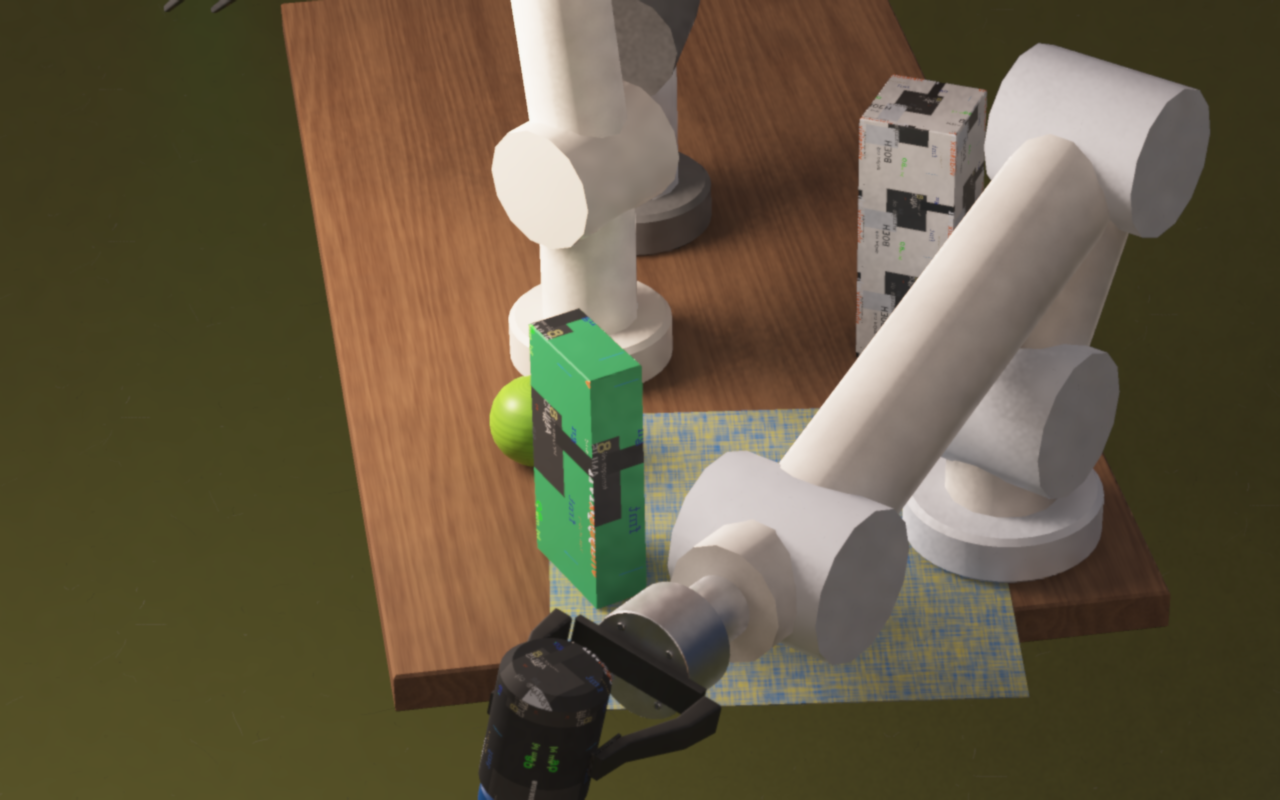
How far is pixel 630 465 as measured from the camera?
2310 millimetres

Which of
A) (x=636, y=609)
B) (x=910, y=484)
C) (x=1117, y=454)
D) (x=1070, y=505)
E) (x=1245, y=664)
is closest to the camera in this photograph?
(x=636, y=609)

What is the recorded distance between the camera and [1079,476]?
2.366 meters

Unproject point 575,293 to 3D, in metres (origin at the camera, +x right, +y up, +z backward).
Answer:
(-0.045, 0.074, -2.550)

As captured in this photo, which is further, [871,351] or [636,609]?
[871,351]

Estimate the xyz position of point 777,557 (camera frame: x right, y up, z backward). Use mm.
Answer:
(80, -92, -2151)

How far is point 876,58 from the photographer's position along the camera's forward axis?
117.50 inches

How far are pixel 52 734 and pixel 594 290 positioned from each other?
4.232 ft

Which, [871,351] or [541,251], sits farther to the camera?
[541,251]

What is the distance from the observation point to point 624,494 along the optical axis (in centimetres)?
232.0

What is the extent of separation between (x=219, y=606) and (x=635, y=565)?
60.22 inches

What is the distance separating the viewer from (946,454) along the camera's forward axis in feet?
7.771

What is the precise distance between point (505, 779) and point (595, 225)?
58.4cm

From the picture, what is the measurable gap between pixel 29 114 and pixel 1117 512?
8.449 feet

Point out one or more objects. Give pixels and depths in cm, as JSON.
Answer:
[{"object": "box", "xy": [588, 457], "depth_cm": 229.6}]

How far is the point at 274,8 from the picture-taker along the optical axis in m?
4.963

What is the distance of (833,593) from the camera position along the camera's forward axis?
2.157 m

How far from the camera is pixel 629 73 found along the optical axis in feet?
8.695
